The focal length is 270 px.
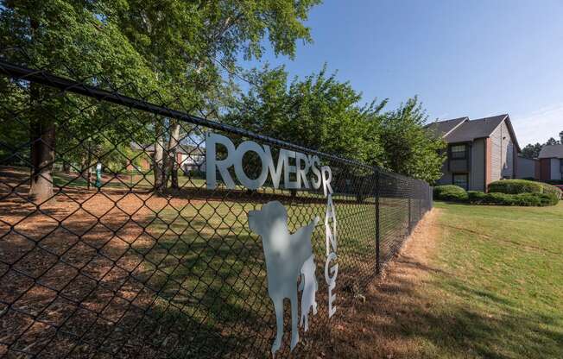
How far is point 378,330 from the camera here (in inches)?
105

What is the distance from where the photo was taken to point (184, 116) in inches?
51.1

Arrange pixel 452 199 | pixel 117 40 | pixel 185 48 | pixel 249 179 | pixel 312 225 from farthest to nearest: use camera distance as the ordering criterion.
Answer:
1. pixel 452 199
2. pixel 185 48
3. pixel 117 40
4. pixel 312 225
5. pixel 249 179

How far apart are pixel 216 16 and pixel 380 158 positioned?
1050 cm

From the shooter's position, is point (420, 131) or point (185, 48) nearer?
point (185, 48)

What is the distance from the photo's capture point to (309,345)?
235 cm

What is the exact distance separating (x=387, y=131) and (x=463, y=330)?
1365 cm

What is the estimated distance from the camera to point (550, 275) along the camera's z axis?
4.22 m

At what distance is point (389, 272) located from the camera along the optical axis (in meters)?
4.25

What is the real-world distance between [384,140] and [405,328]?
13653 millimetres

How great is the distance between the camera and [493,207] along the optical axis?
1559cm

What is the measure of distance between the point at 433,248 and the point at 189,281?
4979 mm

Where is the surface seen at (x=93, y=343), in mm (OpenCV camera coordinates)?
(-1522, 1333, 2188)

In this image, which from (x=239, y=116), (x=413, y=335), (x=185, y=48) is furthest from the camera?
(x=239, y=116)

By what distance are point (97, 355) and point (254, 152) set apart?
6.68 ft

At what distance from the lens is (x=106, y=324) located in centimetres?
244

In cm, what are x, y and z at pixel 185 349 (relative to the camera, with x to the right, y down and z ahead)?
(-79, 140, 222)

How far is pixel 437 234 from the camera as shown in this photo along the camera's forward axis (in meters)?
7.20

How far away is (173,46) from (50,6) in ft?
15.8

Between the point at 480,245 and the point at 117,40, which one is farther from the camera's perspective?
the point at 117,40

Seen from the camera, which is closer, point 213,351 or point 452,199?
point 213,351

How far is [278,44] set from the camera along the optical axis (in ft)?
47.8

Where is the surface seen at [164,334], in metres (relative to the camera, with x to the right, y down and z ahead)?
(-1.03, 1.37, 2.38)
